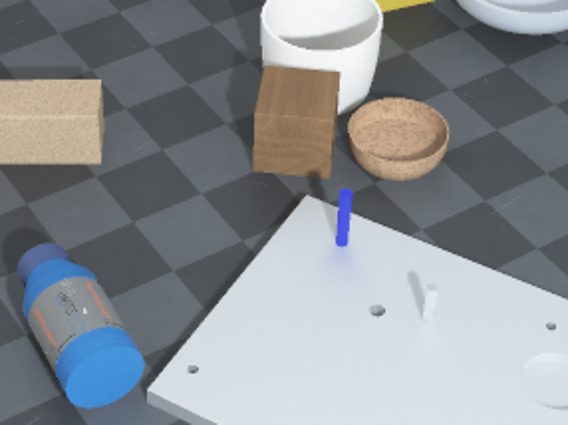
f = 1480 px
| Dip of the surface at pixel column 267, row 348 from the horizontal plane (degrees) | 0 |
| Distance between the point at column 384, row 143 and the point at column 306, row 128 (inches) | 2.6 |
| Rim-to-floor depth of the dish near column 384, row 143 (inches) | 0.6 |
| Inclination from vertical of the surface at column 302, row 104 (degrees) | 90 |
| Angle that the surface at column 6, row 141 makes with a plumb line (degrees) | 0 |
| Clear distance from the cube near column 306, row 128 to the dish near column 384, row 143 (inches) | 0.3 |
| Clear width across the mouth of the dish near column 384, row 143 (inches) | 2.4 |
